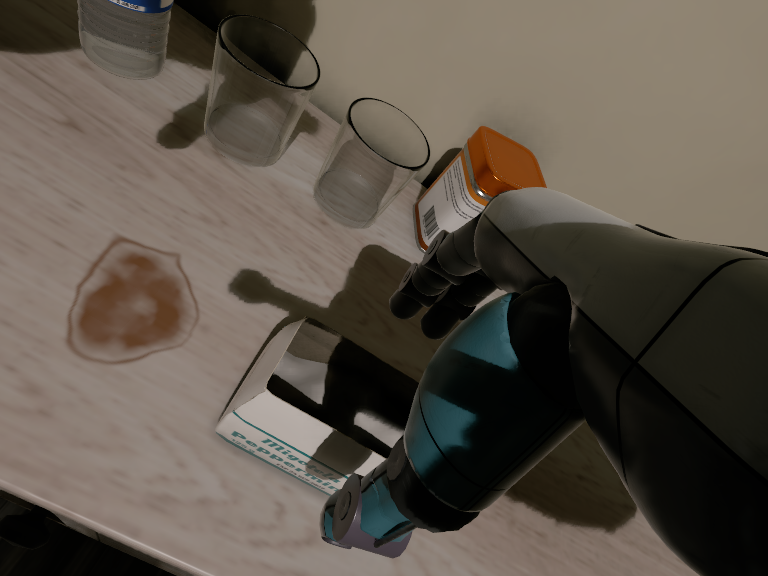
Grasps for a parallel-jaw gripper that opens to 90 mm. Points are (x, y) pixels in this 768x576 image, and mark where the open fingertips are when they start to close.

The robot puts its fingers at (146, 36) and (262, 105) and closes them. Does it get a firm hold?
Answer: No

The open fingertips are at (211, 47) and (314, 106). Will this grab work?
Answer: Yes

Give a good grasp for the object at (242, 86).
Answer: [[205, 55], [312, 108]]

